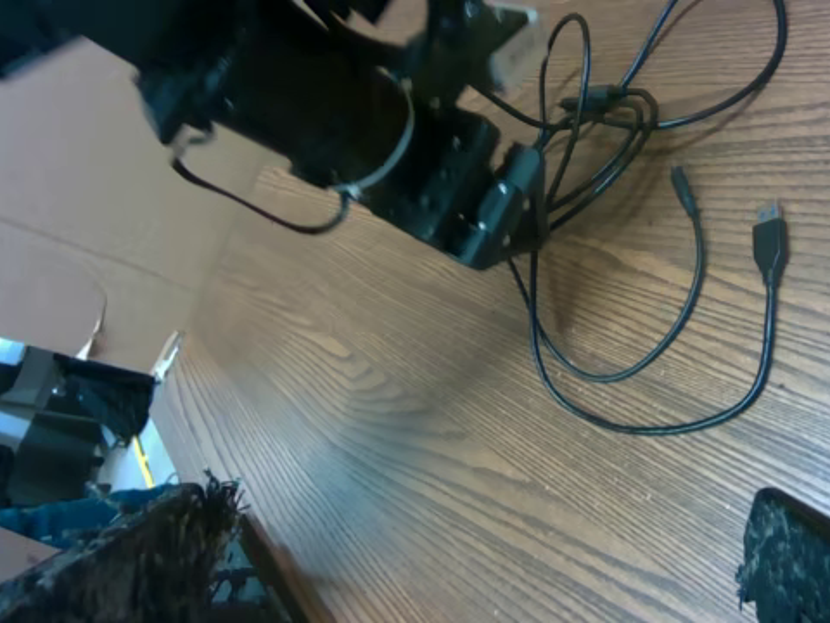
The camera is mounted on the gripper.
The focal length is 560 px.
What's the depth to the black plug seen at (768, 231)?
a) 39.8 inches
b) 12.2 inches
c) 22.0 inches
b
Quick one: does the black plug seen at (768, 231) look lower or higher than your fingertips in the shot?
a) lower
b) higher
b
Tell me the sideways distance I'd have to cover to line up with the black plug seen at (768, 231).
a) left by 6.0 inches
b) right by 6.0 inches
b
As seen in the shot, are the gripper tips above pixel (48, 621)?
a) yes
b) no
a
